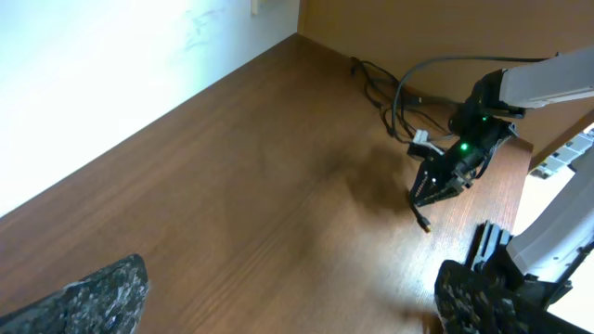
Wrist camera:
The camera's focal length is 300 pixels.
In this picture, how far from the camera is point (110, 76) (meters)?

about 0.58 m

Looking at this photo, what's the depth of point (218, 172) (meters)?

about 0.65 m

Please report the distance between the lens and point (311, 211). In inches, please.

about 24 in

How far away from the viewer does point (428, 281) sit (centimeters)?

about 55 cm

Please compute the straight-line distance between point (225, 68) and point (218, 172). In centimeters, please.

about 35 cm

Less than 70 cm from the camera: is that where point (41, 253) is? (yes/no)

yes

